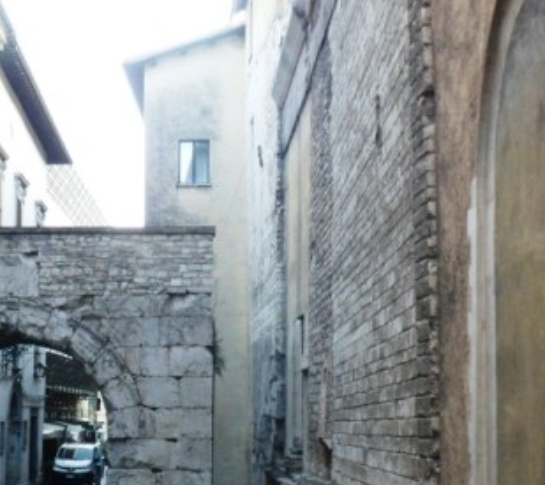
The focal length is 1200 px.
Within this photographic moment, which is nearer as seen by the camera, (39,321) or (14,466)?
(39,321)

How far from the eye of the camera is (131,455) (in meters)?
16.9

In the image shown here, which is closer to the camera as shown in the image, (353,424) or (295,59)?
(353,424)

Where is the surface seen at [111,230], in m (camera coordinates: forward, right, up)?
(17.23, -2.30, 0.18)

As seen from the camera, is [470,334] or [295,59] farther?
[295,59]

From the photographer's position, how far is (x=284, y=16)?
16.1m

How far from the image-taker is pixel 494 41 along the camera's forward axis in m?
5.22

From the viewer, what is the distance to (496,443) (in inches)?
207

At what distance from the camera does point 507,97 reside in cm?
512

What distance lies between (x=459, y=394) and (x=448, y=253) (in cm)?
73

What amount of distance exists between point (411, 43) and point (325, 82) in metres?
4.52

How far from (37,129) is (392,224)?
1020 inches

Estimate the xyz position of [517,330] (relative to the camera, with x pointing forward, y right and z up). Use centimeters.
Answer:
(491, 99, -36)

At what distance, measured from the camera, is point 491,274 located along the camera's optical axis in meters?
5.31

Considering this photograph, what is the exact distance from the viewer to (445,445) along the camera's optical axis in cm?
605

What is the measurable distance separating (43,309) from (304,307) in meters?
5.34

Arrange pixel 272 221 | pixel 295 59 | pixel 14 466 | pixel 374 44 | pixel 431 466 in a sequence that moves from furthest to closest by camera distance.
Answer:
1. pixel 14 466
2. pixel 272 221
3. pixel 295 59
4. pixel 374 44
5. pixel 431 466

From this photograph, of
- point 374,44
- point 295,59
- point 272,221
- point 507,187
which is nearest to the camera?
point 507,187

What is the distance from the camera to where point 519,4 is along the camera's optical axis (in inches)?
191

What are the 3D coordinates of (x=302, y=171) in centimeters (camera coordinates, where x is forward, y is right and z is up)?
(1367, 33, 79)

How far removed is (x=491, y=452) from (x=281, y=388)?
10.1 meters

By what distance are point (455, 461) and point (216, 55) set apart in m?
19.1

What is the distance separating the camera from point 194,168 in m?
23.9
